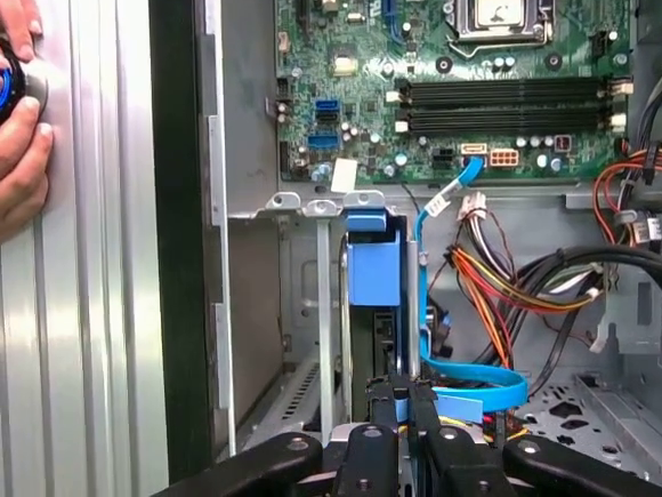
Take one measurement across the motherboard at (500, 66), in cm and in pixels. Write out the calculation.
Physical size ≈ 24.7 cm
Edge pixels: (277, 66), (629, 66)
Apparent size = 629 − 277 = 352 px
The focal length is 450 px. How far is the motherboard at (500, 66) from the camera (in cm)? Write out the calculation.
Distance from the camera = focal length × physical size ÷ apparent size = 450 × 24.7 ÷ 352 = 31.6 cm
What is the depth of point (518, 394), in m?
0.182
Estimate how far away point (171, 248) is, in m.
0.182
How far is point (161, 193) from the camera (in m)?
0.181
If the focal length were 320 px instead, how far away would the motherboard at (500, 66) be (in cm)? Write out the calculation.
Distance from the camera = focal length × physical size ÷ apparent size = 320 × 24.7 ÷ 352 = 22.5 cm
